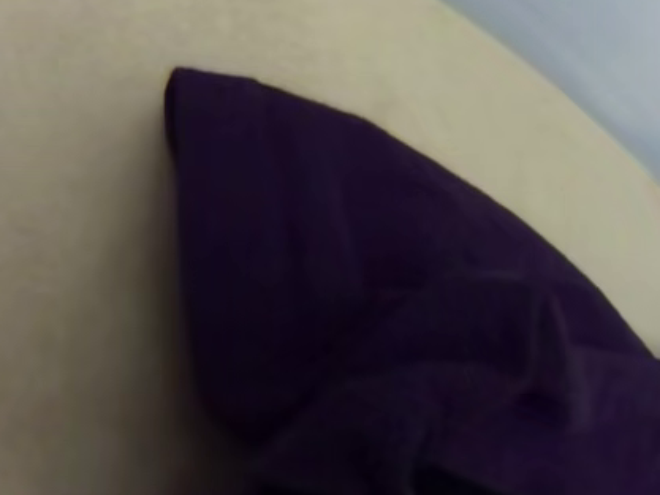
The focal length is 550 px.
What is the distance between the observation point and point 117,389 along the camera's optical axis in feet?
0.406

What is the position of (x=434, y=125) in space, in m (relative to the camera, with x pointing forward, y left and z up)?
(0.211, -0.040, 0.049)

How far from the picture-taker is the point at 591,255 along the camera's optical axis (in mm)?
280

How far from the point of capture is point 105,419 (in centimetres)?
12.0

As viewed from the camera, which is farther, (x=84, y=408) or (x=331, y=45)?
(x=331, y=45)

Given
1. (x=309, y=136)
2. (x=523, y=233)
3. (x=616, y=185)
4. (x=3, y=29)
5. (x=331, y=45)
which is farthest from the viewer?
(x=616, y=185)

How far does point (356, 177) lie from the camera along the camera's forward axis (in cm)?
16.8

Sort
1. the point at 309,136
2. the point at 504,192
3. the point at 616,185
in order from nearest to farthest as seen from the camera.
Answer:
the point at 309,136
the point at 504,192
the point at 616,185

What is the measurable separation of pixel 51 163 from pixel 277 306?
7.0cm

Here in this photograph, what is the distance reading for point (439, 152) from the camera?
0.690 feet

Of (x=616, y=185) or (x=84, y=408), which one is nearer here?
(x=84, y=408)

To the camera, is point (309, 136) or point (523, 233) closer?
point (309, 136)

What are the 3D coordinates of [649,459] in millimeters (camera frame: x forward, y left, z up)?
(242, -172, -110)

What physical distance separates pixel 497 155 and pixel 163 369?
0.561ft

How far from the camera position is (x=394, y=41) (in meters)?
0.205

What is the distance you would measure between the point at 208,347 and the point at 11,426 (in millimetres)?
53

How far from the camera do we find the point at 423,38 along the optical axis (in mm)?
217

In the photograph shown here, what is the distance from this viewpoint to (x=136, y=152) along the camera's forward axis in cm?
13.7

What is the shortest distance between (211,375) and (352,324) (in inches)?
1.66

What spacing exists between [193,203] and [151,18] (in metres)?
0.059

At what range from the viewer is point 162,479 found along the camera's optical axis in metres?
0.125

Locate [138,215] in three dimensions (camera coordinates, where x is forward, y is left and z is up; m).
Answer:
(0.135, 0.049, 0.009)

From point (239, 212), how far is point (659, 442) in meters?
0.255
